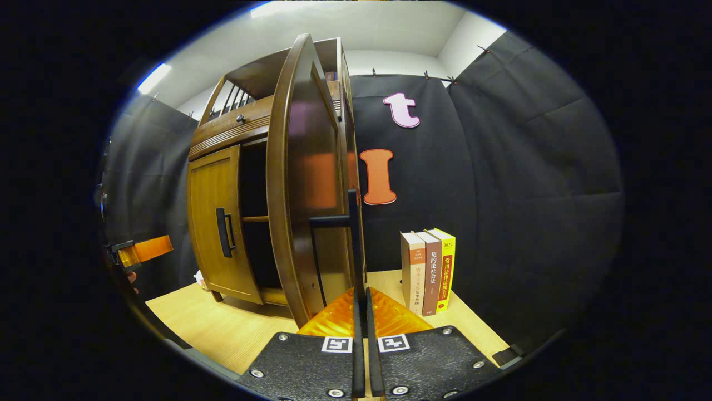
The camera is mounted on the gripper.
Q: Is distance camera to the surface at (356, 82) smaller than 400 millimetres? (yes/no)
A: No
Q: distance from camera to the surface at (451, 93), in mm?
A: 859 millimetres
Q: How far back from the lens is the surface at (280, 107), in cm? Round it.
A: 10 centimetres
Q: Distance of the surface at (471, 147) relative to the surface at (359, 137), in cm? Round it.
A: 66 centimetres
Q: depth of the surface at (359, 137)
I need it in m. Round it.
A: 0.90 metres
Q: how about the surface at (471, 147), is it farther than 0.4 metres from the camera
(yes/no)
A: Yes
